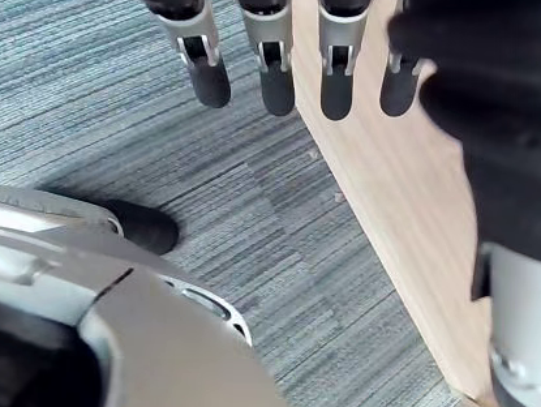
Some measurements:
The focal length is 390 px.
- the point at (146, 279) distance from lens: 13.0 centimetres
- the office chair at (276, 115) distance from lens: Office chair not visible
